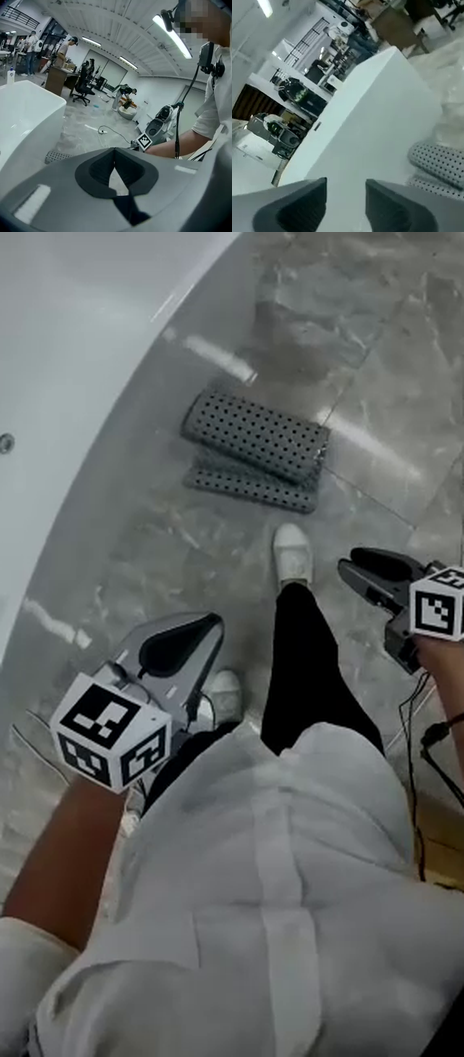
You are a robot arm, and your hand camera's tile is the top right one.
[request] Looking at this photo, what's the depth of the mat at (445, 164), in millimetres? Use a full sentence.
[reply] Seen from the camera, the mat at (445, 164) lies at a depth of 492 mm.
[request] Distance from camera to pixel (387, 90): does it exceed 280 mm? Write 1 for yes and 0 for no.
[reply] 1
[request] how far away is pixel (299, 119) from the camera in this shot
Give it in millimetres. Use a full sentence.
[reply] Along the camera's viewing axis, pixel (299, 119) is 3546 mm out.
[request] How far off is pixel (257, 41) from whoever took this picture, in millimetres? Use a full sentence.
[reply] Pixel (257, 41) appears at a camera distance of 2486 mm.
[request] For this photo, is pixel (340, 184) or pixel (430, 72) closer to the camera? Use a full sentence.
[reply] Pixel (340, 184) and pixel (430, 72) differ in depth, and the closer of them is pixel (340, 184).
[request] depth from camera for pixel (366, 81)
Give it in millimetres. Use a full sentence.
[reply] Relative to the camera, pixel (366, 81) sits at a depth of 628 mm.
